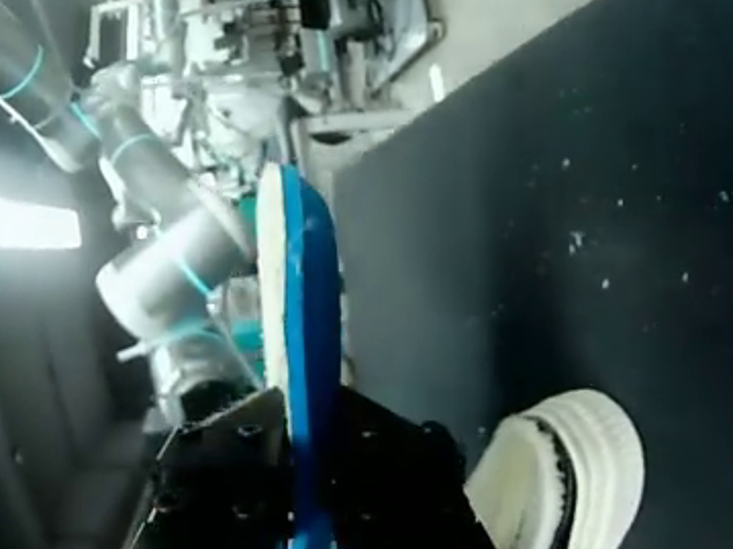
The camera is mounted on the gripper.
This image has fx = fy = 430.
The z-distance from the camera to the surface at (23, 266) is 3.06 meters.
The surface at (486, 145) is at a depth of 0.26 meters.
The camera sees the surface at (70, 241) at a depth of 3.01 meters.
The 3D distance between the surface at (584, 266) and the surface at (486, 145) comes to 0.11 meters.
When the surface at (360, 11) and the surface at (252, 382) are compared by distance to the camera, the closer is the surface at (252, 382).
